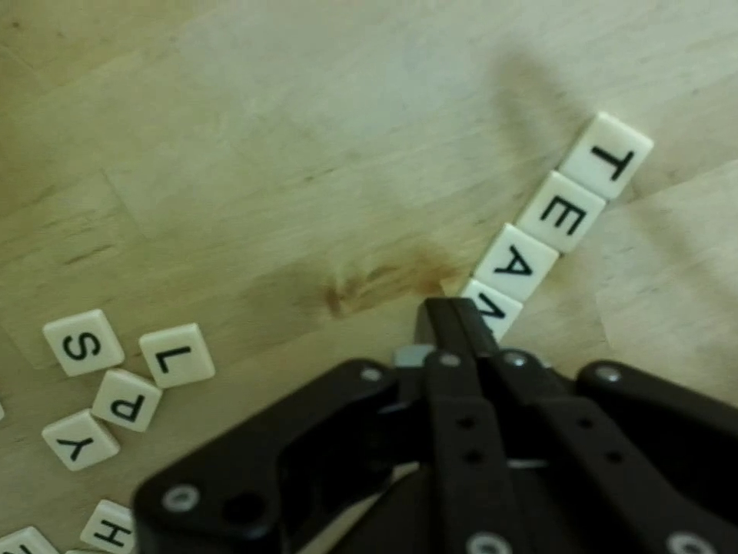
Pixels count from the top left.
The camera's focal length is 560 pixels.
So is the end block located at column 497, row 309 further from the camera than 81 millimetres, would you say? yes
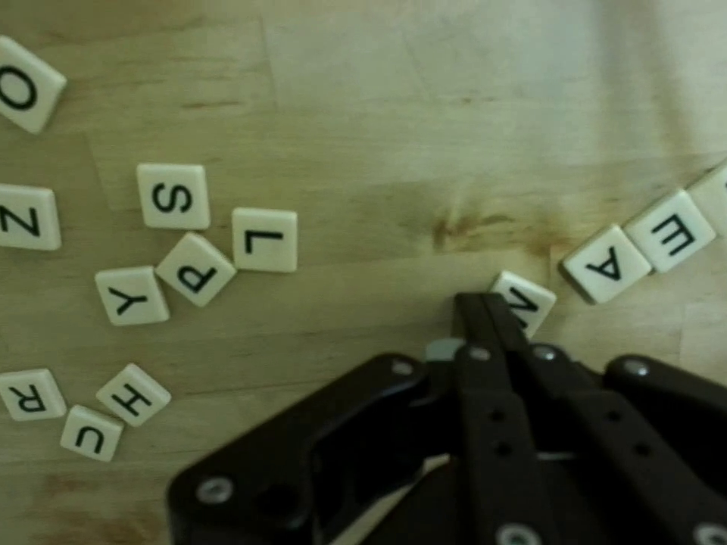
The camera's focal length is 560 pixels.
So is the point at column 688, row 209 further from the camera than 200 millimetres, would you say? no
